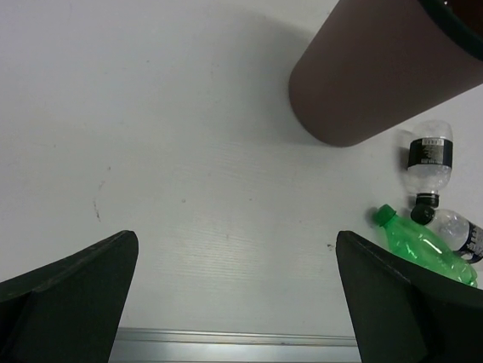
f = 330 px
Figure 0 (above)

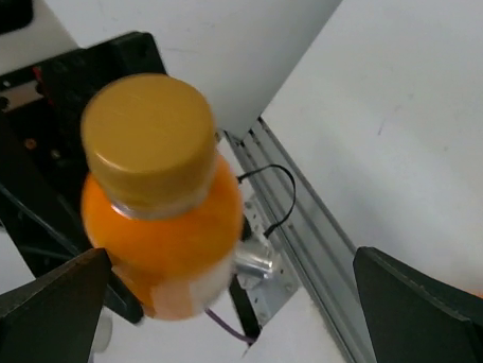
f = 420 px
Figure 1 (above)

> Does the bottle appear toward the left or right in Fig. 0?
right
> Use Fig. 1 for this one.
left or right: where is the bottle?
left
